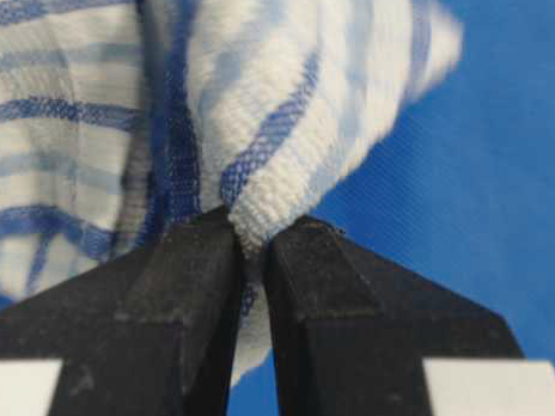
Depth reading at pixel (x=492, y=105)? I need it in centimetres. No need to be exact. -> About 21 centimetres.
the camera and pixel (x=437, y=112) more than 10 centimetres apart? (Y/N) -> Y.
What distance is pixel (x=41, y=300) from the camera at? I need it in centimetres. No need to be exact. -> About 9 centimetres.
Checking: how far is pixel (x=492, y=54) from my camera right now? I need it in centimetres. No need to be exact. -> About 21 centimetres.
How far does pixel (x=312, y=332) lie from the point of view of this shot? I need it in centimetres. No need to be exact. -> About 9 centimetres.
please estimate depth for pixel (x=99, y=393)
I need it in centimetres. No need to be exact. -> About 7 centimetres.
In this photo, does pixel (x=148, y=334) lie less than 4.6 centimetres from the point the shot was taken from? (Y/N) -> N.
